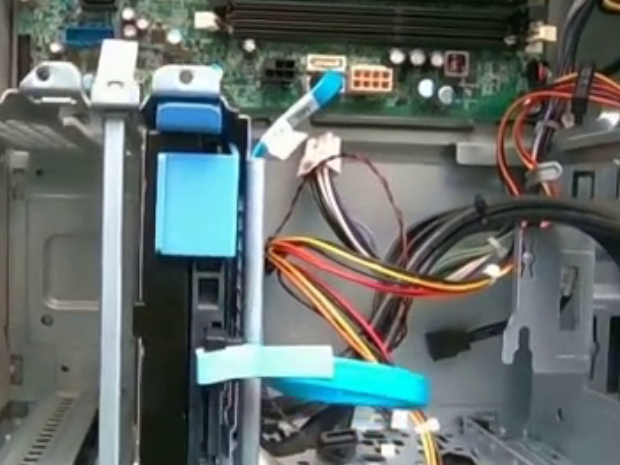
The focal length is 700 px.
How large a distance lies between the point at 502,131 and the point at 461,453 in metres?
0.144

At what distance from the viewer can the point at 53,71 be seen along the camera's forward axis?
6.60 inches

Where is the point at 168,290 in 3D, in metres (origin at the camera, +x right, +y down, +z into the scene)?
(-0.037, 0.015, 0.181)

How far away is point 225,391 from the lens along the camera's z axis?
0.186m

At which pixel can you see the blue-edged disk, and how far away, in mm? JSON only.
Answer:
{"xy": [186, 326], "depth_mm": 182}

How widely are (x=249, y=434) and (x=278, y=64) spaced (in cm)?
17.7

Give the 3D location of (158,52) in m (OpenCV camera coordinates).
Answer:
(-0.068, -0.081, 0.308)

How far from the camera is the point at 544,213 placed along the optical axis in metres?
0.285

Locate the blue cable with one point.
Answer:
(327, 379)

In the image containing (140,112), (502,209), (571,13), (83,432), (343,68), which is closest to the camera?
(140,112)

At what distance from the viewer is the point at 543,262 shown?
11.81 inches

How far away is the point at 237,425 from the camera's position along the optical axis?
0.628ft

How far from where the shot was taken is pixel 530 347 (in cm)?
30.1

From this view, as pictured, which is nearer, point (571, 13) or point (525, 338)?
point (525, 338)

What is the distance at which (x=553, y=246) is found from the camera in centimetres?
30.0

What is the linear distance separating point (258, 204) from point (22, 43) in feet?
0.561

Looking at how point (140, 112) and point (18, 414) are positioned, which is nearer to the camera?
point (140, 112)

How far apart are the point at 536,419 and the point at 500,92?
0.155m

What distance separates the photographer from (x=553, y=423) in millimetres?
330
